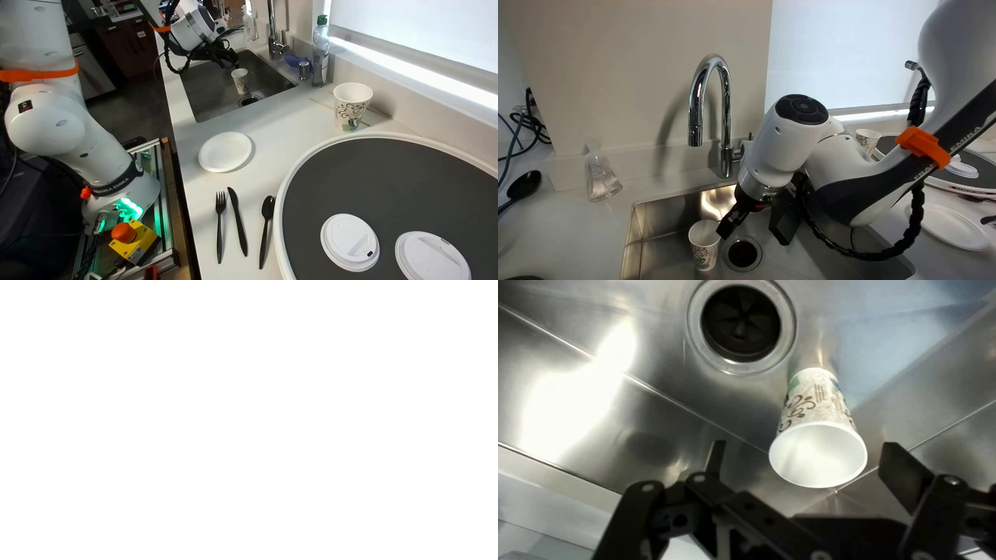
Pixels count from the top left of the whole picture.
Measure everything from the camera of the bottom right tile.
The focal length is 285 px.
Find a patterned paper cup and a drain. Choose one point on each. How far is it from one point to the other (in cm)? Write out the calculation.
Patterned paper cup: at (814, 408), depth ≈ 25.7 cm
Drain: at (741, 323), depth ≈ 32.2 cm
Offset across the image ≈ 12.1 cm
Depth offset = 32.2 - 25.7 = 6.5 cm
Total distance = √(offset across the image² + depth offset²) = √(12.1² + 6.5²) = 13.7 cm
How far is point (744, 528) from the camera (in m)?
0.083
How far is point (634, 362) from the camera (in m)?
0.352
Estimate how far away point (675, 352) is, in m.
0.340
